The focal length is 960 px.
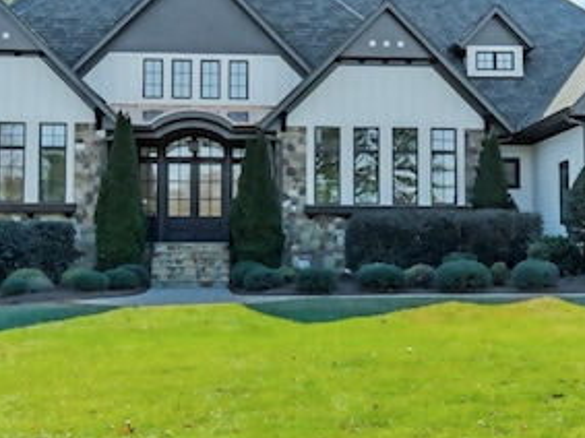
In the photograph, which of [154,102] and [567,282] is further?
[154,102]

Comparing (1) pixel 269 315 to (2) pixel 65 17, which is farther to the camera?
(2) pixel 65 17

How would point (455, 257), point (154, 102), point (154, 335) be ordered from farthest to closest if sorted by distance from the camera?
point (154, 102) → point (455, 257) → point (154, 335)

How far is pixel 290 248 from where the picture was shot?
22281 mm

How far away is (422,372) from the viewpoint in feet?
33.4

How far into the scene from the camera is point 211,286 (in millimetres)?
20755

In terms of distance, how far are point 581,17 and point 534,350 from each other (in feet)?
63.1

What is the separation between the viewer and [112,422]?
338 inches

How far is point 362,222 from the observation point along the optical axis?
67.8ft

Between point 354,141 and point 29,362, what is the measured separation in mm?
12518

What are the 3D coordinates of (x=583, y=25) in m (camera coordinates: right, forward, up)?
(8.42, 27.43, 5.59)

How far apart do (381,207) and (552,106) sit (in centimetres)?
478

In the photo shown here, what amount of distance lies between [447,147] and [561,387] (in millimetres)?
13881

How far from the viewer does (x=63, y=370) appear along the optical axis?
1092 centimetres

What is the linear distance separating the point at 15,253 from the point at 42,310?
4811 mm

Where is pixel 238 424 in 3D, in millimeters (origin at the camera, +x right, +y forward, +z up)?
(-460, 8407, -1773)

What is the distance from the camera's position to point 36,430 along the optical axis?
836cm

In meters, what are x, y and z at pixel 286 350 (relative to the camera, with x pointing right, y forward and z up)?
(-0.07, 11.76, -1.59)

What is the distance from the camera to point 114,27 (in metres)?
23.3

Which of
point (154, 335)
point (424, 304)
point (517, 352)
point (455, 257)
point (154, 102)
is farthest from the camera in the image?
point (154, 102)

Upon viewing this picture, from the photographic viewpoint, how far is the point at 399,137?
22.7 m

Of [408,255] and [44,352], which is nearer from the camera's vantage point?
[44,352]

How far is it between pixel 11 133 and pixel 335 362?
544 inches
